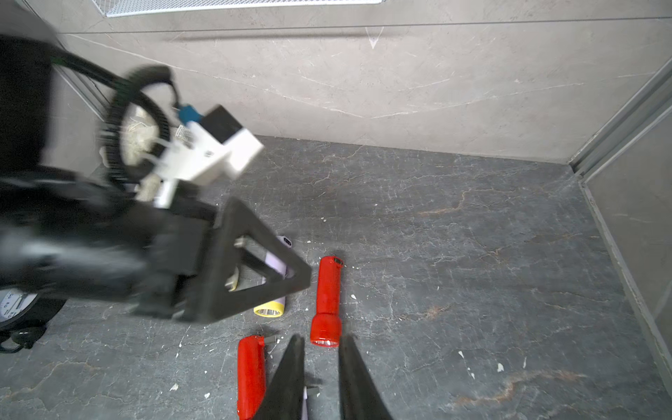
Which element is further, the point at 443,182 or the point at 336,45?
the point at 443,182

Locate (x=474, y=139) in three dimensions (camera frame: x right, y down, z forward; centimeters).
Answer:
(31.9, -14.0, 49.6)

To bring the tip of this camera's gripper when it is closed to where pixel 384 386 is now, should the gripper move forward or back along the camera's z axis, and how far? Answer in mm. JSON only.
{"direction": "back", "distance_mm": 29}

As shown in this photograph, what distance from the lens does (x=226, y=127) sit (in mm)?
182

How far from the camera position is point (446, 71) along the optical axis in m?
0.41

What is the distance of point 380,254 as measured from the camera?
0.41 metres

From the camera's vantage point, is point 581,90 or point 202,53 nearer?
point 581,90

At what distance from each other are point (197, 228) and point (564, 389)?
0.45 m

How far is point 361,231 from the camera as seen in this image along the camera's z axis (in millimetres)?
440

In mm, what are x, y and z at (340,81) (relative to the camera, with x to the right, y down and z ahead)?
(34, -240, 469)

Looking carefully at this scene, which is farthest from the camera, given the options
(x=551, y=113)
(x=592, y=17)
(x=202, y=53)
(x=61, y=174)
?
(x=202, y=53)

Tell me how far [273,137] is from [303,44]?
0.737ft

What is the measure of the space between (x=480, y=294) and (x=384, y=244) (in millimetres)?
158

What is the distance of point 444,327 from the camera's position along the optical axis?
1.127 ft

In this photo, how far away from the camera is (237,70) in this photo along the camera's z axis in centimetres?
50.4

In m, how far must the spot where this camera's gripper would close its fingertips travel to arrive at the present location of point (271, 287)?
0.07

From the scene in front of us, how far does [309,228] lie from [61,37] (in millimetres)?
712

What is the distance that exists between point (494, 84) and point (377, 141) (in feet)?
0.76

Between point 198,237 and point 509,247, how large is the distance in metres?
0.47

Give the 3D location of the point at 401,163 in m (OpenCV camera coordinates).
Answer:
(0.171, -0.097, 0.518)

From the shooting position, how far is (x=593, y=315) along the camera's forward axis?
0.34 m

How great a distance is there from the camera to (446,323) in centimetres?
34.6

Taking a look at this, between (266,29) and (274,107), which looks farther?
(274,107)

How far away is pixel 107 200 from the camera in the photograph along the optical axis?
0.12 metres

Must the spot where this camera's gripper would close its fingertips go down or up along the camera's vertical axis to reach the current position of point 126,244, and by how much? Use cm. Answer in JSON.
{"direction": "up", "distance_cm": 3.4}

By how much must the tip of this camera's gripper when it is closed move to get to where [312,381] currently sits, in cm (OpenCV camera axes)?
(-1.7, 17.0, 22.9)

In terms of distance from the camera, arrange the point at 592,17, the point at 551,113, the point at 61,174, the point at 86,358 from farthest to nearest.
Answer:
the point at 551,113, the point at 86,358, the point at 592,17, the point at 61,174
